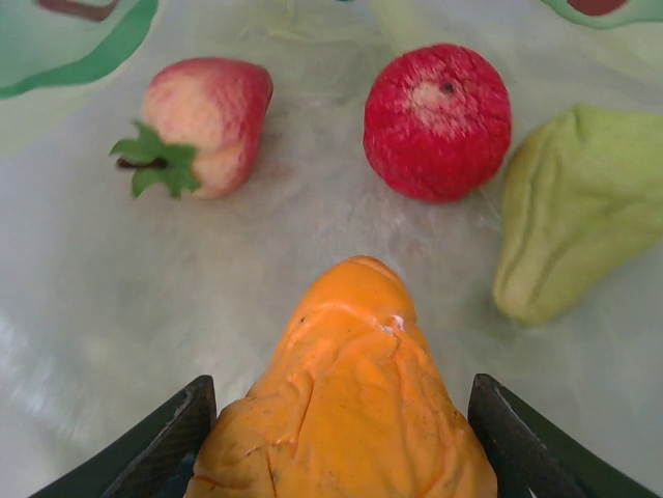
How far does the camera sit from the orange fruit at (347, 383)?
The orange fruit at (347, 383) sits 79 millimeters from the camera.

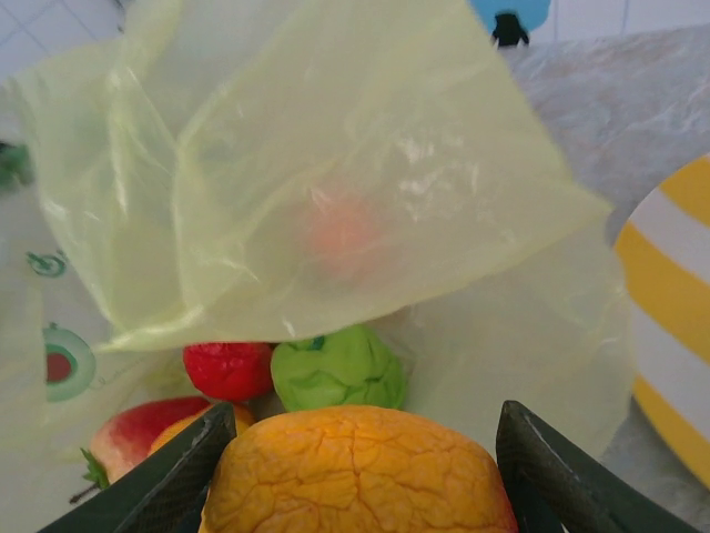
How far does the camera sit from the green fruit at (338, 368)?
The green fruit at (338, 368) sits 228 millimeters from the camera.

